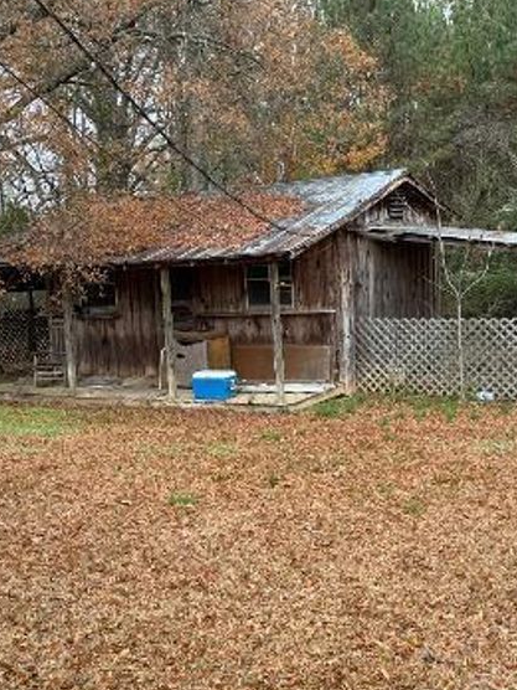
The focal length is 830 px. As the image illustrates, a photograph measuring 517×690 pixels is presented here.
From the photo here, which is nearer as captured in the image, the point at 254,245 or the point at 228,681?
the point at 228,681

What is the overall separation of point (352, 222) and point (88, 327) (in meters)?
5.81

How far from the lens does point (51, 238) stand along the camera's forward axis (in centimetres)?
1449

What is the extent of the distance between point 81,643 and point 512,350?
1009 centimetres

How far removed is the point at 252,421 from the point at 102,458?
9.71 ft

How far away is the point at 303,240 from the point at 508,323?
3633 mm

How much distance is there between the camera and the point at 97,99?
22520 mm

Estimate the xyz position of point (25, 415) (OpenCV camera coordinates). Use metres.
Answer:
(-3.74, 1.12, 13.28)

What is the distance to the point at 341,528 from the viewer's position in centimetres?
687

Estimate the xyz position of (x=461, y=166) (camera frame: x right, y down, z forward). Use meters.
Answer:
(5.70, -4.98, 23.43)

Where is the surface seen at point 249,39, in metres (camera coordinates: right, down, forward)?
(-0.19, -6.68, 18.30)

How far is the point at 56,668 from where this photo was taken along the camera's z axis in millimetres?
4412

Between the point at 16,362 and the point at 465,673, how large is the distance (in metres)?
17.2

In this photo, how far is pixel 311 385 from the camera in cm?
1435

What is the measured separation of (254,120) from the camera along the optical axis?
2086cm

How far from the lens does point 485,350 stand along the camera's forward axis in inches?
532

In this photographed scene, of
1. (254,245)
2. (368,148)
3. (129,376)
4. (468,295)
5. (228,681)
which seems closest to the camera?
(228,681)

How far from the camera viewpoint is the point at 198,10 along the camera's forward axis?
1752 centimetres

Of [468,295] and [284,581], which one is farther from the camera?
[468,295]

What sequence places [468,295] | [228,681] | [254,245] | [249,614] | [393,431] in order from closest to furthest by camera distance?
[228,681] → [249,614] → [393,431] → [254,245] → [468,295]

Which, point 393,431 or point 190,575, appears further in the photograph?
point 393,431

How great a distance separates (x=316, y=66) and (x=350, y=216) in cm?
947

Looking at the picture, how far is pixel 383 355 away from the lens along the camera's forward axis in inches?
564
